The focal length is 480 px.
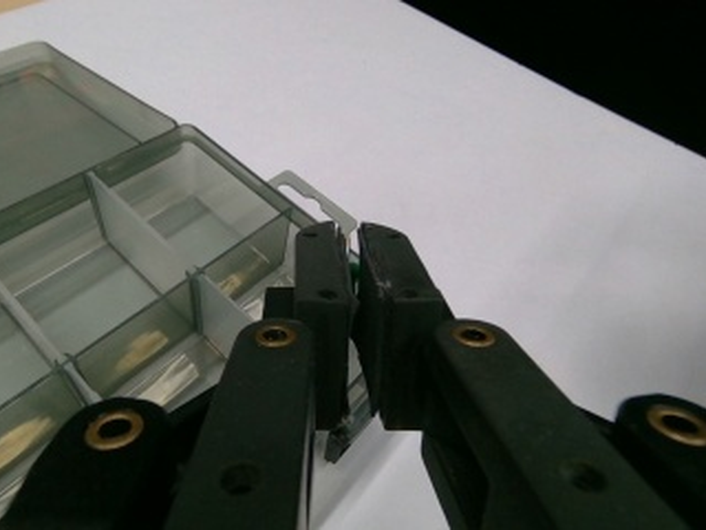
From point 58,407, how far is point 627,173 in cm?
34.5

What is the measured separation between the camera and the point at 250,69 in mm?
310

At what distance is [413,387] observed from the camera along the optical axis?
77 millimetres

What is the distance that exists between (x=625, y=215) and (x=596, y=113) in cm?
10.7

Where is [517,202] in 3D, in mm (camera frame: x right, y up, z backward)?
(95, 36, -285)

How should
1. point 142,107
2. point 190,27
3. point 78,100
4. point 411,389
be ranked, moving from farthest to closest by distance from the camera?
point 190,27, point 78,100, point 142,107, point 411,389

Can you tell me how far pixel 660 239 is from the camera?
0.959 feet

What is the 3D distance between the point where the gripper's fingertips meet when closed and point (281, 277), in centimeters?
10.8

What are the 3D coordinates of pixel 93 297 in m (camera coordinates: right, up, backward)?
(-0.107, -0.013, -0.190)

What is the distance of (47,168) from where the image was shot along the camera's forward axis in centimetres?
21.9

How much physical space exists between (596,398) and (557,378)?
0.018 metres

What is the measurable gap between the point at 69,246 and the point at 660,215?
0.331 meters

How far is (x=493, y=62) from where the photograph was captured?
384 millimetres

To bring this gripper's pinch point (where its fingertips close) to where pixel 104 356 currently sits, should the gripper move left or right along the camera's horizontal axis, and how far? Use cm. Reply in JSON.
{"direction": "left", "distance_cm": 8.0}

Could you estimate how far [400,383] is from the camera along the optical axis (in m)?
0.077

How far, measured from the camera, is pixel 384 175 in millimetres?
275

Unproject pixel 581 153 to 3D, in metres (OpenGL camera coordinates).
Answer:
(0.152, 0.074, -0.331)

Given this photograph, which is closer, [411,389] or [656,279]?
[411,389]

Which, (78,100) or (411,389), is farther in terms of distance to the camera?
(78,100)

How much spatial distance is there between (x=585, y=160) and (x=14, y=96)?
0.346 m

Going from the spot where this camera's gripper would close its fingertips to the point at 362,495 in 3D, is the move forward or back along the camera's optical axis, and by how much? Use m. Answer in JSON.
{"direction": "forward", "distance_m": 0.057}

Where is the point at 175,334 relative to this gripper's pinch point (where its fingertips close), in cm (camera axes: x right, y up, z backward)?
(-6.9, -2.4, -6.5)

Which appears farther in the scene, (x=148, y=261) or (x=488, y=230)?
(x=488, y=230)

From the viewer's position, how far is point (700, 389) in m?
0.231

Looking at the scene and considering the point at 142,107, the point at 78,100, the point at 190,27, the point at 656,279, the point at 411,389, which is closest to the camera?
the point at 411,389

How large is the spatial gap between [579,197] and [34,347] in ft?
0.973

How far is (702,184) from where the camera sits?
13.28 inches
